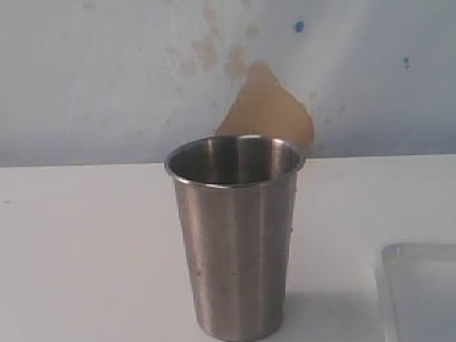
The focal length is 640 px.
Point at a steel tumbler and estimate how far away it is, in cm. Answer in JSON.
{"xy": [235, 241], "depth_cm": 37.4}
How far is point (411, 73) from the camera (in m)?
0.689
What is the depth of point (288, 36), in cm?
68.8
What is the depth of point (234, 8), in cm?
68.1
